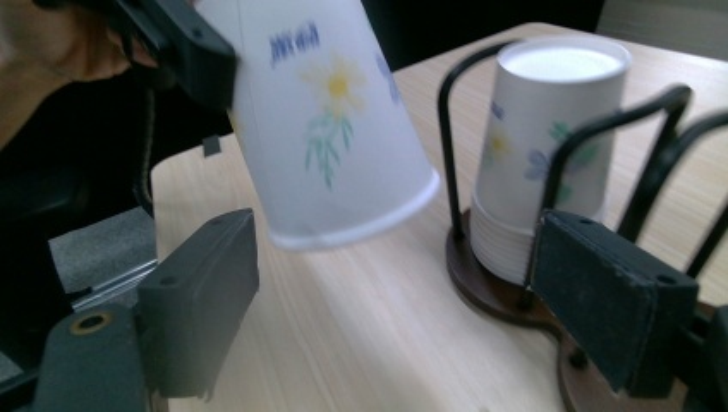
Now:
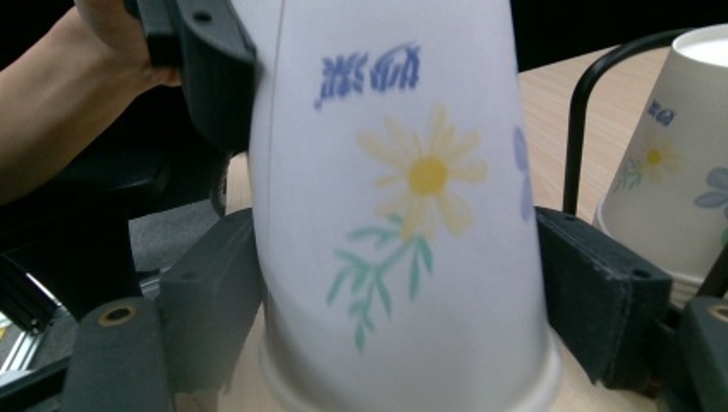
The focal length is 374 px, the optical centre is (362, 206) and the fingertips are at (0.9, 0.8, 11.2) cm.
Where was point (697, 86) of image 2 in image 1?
[514, 92]
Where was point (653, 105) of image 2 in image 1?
[493, 105]
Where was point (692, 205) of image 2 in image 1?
[524, 179]
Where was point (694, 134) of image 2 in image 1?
[517, 127]
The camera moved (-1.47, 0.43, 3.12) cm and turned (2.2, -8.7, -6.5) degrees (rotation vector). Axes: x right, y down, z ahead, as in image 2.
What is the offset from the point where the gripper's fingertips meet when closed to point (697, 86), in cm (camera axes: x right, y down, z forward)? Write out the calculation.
Match in image 1: (514, 92)
Lens distortion: small
With the camera's turn undone = (514, 92) rotated by (-2.2, 8.7, 6.5) degrees = (595, 121)
Parallax in x = 595 − 697 = -102 px
Pixels from centre = 595 − 362 = 233 px
Depth = (focal length × move right − pixels from centre × move ahead) ÷ parallax = (374 × (-1.47) − 233 × 3.12) ÷ (-102) = (-549.78 − 726.96) ÷ (-102) = -1276.74 ÷ (-102) = 12.5 cm
Right of the camera = (x − centre x) × depth ÷ focal length = (697 − 362) × 12.5 ÷ 374 = 11.2 cm
Down from the camera = (y − centre y) × depth ÷ focal length = (86 − 206) × 12.5 ÷ 374 = -4.0 cm
Offset = (right, down, depth) − fingertips = (11.2, -4.0, 12.5) − (0.9, 0.8, 11.2) = (10.3, -4.8, 1.3) cm
Would the fingertips close on that exact spot? no
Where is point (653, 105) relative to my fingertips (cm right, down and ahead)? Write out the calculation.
Match in image 1: (493, 105)
Lens distortion: small
With the camera's turn undone = (493, 105) rotated by (-2.2, 8.7, 6.5) degrees = (570, 133)
Parallax in x = 570 − 653 = -83 px
Pixels from centre = 570 − 362 = 208 px
Depth = (focal length × move right − pixels from centre × move ahead) ÷ parallax = (374 × (-1.47) − 208 × 3.12) ÷ (-83) = (-549.78 − 648.96) ÷ (-83) = -1198.74 ÷ (-83) = 14.4 cm
Right of the camera = (x − centre x) × depth ÷ focal length = (653 − 362) × 14.4 ÷ 374 = 11.2 cm
Down from the camera = (y − centre y) × depth ÷ focal length = (105 − 206) × 14.4 ÷ 374 = -3.9 cm
Offset = (right, down, depth) − fingertips = (11.2, -3.9, 14.4) − (0.9, 0.8, 11.2) = (10.3, -4.7, 3.2) cm
Would the fingertips close on that exact spot? no
